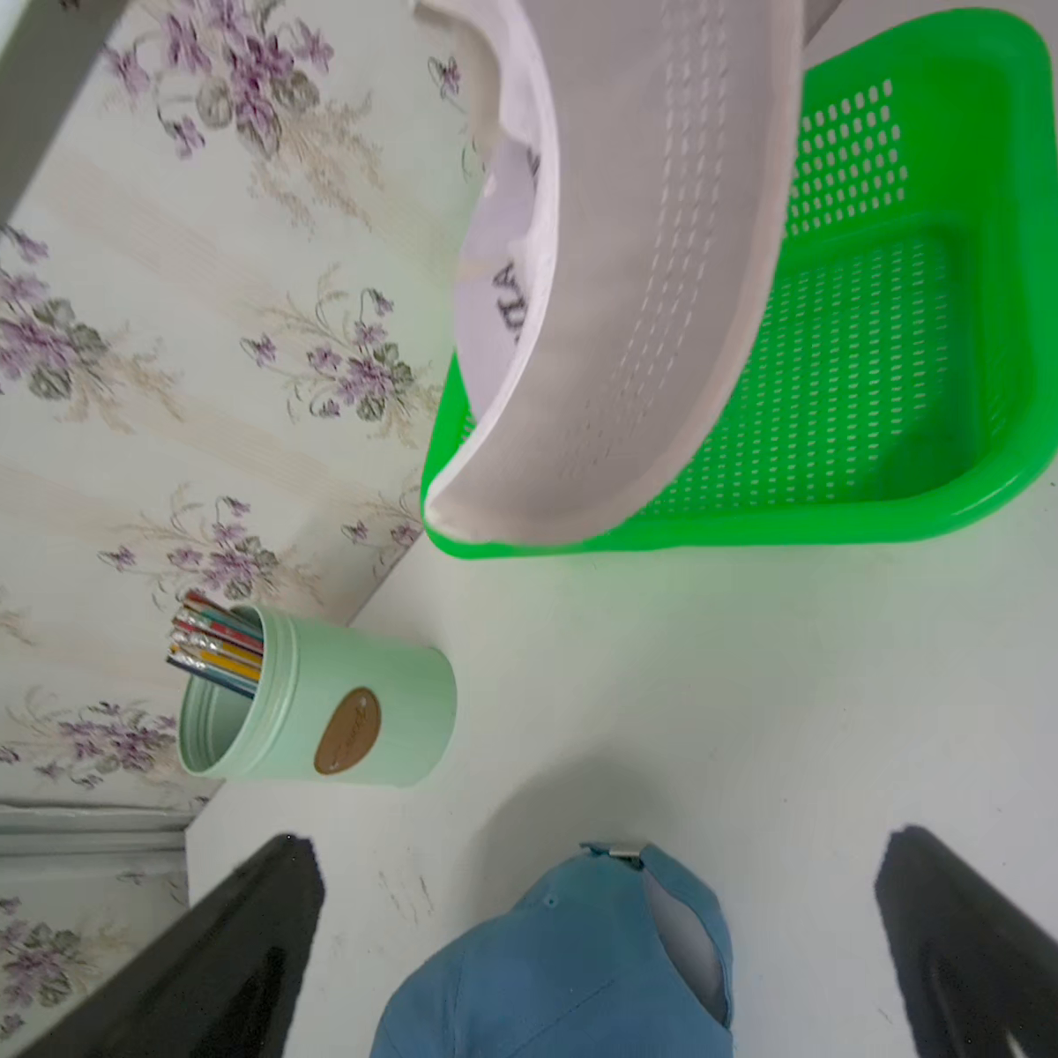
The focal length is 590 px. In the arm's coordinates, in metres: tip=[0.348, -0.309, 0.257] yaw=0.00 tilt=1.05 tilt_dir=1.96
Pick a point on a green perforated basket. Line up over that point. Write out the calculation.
Green perforated basket: pixel (902, 406)
Spot straight below the gripper: (891, 842)
Offset right in the image ≈ 0.051 m
Offset up in the image ≈ 0.212 m
Image right, in the arm's axes = (cos(yaw), sin(yaw)) = (cos(0.00), sin(0.00)) = (1.000, 0.000)
Image up, in the arm's axes = (-sin(yaw), cos(yaw)) = (0.000, 1.000)
Move = offset right · image right + offset up · image up = 0.051 · (1.000, 0.000) + 0.212 · (0.000, 1.000) = (0.051, 0.212) m
Target = tip + move = (0.348, -0.309) + (0.051, 0.212) = (0.399, -0.097) m
Length of the move = √(0.051² + 0.212²) = 0.218 m
Lined up already (within 0.02 m)? 0.218 ≥ 0.02, so no
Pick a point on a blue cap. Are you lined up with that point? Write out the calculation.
Blue cap: pixel (561, 979)
Spot straight below the gripper: (891, 842)
Offset right in the image ≈ -0.125 m
Offset up in the image ≈ -0.048 m
Image right, in the arm's axes = (cos(yaw), sin(yaw)) = (cos(0.00), sin(0.00)) = (1.000, 0.000)
Image up, in the arm's axes = (-sin(yaw), cos(yaw)) = (0.000, 1.000)
Move = offset right · image right + offset up · image up = -0.125 · (1.000, 0.000) + (-0.048) · (0.000, 1.000) = (-0.125, -0.048) m
Target = tip + move = (0.348, -0.309) + (-0.125, -0.048) = (0.223, -0.357) m
Length of the move = √((-0.125)² + (-0.048)²) = 0.134 m
Lined up (within 0.02 m)? 0.134 ≥ 0.02, so no
